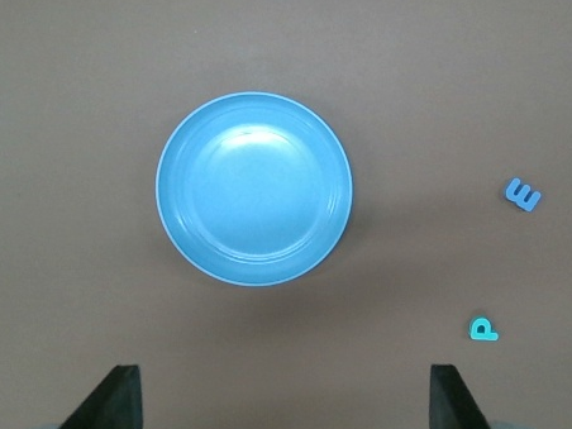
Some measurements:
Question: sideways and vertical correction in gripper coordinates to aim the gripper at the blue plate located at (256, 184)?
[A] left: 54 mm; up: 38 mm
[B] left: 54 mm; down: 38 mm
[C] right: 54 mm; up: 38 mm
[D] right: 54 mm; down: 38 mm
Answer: [A] left: 54 mm; up: 38 mm

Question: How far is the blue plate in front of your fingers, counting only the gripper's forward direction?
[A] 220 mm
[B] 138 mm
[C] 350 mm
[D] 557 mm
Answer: [C] 350 mm

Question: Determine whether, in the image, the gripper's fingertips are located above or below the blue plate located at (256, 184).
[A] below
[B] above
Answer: [A] below

